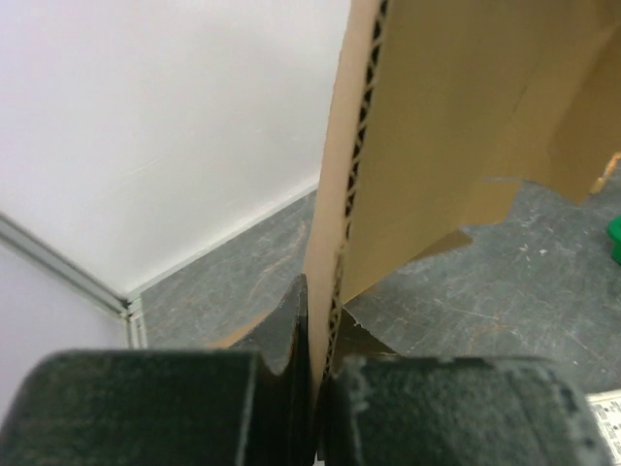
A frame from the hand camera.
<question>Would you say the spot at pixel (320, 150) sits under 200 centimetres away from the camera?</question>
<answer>yep</answer>
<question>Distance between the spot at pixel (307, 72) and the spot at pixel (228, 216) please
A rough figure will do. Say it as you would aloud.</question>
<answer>thirty-one centimetres</answer>
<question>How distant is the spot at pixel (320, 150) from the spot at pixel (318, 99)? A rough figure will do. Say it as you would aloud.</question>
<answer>ten centimetres</answer>
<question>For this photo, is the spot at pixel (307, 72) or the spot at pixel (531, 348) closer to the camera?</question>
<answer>the spot at pixel (531, 348)</answer>
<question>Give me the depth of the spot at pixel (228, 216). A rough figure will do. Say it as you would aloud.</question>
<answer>seventy-five centimetres</answer>
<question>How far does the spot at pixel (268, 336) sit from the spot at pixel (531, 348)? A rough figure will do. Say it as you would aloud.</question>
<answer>forty-seven centimetres</answer>
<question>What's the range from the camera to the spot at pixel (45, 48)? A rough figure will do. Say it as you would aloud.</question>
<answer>forty-eight centimetres</answer>
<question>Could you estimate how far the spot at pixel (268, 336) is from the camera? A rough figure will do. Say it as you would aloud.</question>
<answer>nine centimetres</answer>
